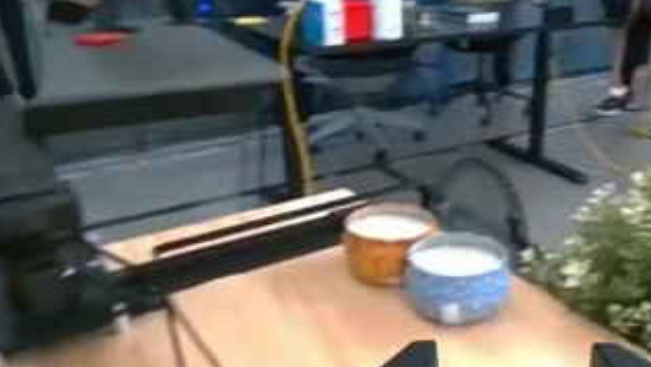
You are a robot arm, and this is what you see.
Quick one: depth of pixel column 289, row 56? Tell me briefly.
Somewhere near 2.61 m.
Tell me how far into the scene pixel column 592, row 267 sits, measured from the camera. Answer in a sentence.
It's roughly 0.37 m from the lens.
depth from camera for pixel column 64, row 337
Answer in a sentence.
It's about 0.68 m away.
Estimate depth: pixel column 406, row 110. Tell me briefly.
4.24 m.
How far away does pixel column 361, row 102 sit from the point where this was shot? Tell me briefly.
Approximately 3.93 m.
If I drew a straight line from pixel column 361, row 102 to pixel column 289, row 56, how long would it be? Tell me briefly.
About 1.36 m, straight-line.
For this image, determine the depth of pixel column 419, row 83. Answer in a sentence.
It's roughly 4.18 m from the lens.
So how far away from us is pixel column 400, row 83 in this picture? Answer in a sentence.
I'd say 4.13 m.
